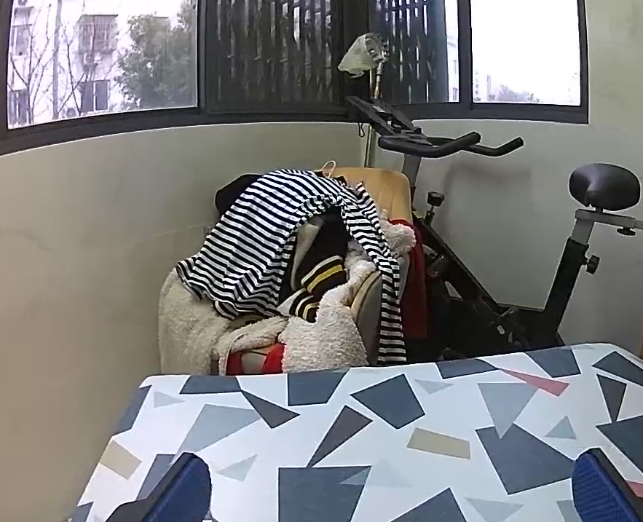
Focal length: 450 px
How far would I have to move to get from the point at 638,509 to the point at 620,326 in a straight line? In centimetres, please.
Estimated: 147.7cm.

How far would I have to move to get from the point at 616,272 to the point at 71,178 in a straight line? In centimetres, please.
Estimated: 160.0cm.

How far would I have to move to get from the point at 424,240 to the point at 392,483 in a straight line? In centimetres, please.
Estimated: 101.1cm.

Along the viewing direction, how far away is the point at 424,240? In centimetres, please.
The camera is 140.6cm from the point at 424,240.

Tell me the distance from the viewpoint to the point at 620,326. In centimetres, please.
The point at 620,326 sits about 122.4cm away.

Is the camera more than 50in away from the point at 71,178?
No

